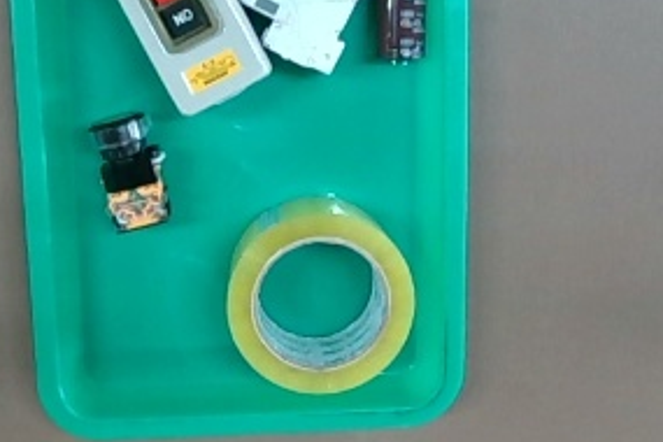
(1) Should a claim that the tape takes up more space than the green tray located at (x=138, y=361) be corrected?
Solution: yes
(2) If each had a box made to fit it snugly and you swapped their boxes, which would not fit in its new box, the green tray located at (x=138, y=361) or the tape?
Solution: the green tray
